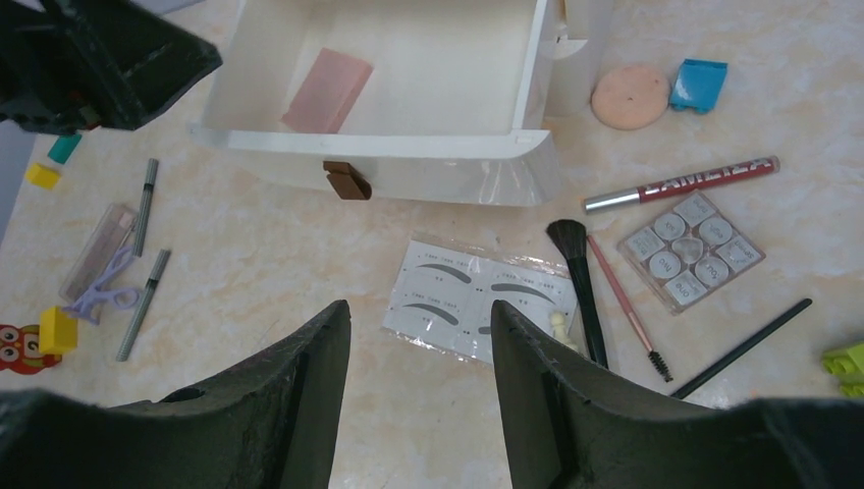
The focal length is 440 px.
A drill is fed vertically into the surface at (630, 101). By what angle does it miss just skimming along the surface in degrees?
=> 84
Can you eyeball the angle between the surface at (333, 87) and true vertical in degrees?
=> 87
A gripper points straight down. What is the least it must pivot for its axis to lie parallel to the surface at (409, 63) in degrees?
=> 88
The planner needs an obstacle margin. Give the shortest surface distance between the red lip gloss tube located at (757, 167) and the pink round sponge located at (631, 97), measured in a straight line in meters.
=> 0.053
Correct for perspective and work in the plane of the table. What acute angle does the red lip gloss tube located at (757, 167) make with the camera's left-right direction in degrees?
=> 6
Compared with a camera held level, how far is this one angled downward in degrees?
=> 63
